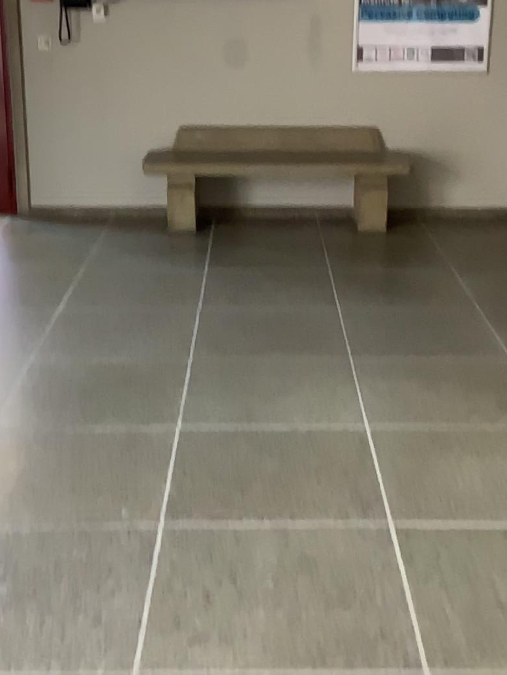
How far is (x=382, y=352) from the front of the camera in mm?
4474

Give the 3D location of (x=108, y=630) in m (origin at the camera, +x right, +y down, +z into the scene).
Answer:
(-0.36, 0.73, 2.68)

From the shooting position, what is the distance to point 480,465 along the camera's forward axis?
3.51 m

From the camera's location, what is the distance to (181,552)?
3.01m

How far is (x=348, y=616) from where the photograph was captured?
274 centimetres

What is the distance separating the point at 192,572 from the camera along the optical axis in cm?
292

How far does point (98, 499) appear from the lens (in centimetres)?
329

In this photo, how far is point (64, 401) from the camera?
3.98 meters

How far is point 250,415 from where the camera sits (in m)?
3.88

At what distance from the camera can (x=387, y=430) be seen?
3.76 m
